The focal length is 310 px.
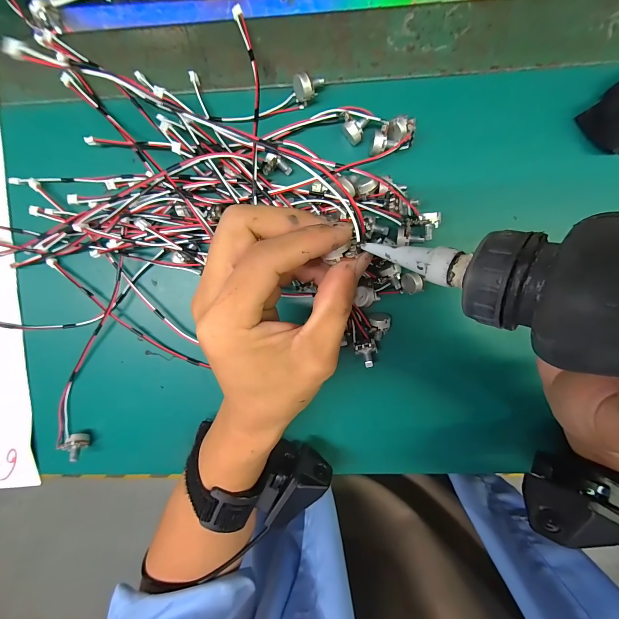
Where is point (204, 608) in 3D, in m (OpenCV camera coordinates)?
(-0.077, 0.218, 0.225)

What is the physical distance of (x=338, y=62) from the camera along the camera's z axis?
22.6cm

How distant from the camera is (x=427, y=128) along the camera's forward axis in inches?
9.19

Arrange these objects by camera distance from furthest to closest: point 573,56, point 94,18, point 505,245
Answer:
point 94,18 > point 573,56 > point 505,245

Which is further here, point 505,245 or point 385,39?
point 385,39

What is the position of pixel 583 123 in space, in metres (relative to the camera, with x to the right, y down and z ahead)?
(0.194, -0.131, 0.218)

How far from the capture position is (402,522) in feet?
0.92

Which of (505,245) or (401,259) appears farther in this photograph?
(401,259)

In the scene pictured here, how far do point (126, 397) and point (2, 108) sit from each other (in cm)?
24.5

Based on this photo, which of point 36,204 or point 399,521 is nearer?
point 36,204

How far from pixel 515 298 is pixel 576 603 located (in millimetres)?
252

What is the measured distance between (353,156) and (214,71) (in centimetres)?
12.1

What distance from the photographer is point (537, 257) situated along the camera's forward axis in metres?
0.09

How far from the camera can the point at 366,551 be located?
0.27m

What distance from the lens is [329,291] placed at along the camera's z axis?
5.70 inches

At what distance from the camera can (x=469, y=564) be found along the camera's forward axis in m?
0.25

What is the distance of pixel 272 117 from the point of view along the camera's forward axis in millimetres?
227

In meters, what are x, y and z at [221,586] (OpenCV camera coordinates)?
(-0.067, 0.211, 0.234)

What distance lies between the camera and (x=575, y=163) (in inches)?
8.85

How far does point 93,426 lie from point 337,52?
14.27 inches

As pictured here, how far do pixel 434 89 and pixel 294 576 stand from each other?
0.40m

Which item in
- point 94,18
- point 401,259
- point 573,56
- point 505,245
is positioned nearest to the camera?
point 505,245

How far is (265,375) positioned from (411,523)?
0.24m
